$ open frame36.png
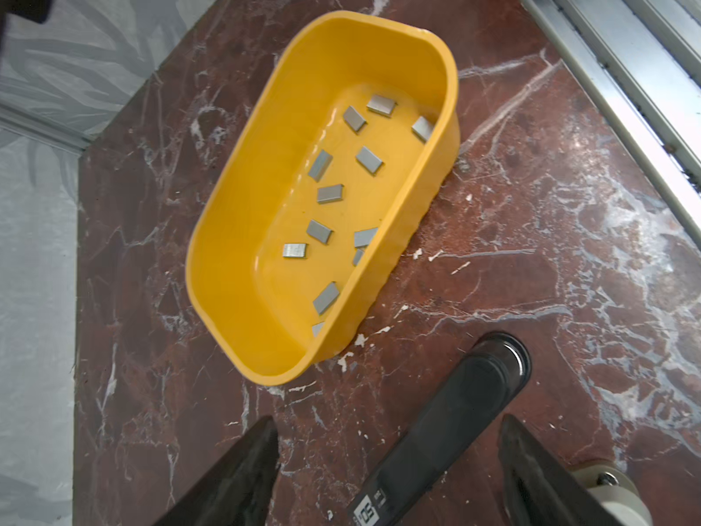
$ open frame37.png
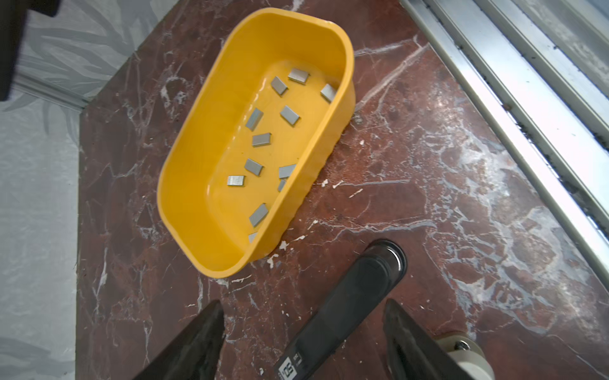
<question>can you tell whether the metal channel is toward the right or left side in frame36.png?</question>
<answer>Right.</answer>
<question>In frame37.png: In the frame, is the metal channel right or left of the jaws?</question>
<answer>Right.</answer>
